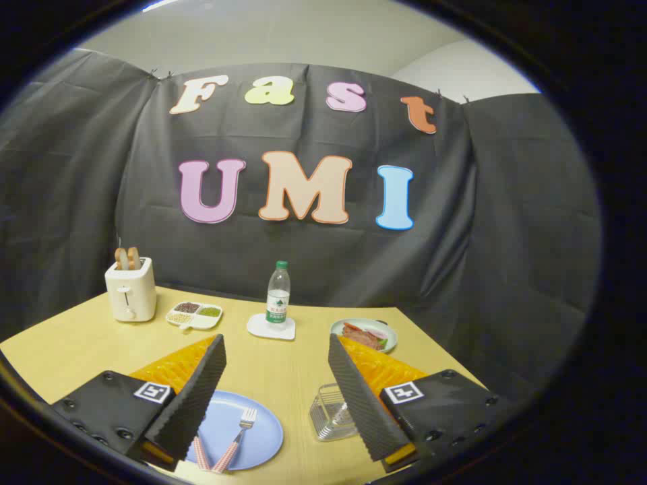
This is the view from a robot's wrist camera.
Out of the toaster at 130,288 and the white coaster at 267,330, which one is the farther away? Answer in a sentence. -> As for the toaster at 130,288 and the white coaster at 267,330, the farther away is the white coaster.
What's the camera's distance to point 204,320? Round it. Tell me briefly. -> The depth of point 204,320 is 21 inches.
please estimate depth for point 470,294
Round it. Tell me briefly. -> In camera coordinates, point 470,294 has a depth of 37 inches.
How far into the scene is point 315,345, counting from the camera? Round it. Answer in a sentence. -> Seen from the camera, point 315,345 lies at a depth of 22 inches.
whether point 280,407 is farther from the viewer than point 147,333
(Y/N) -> N
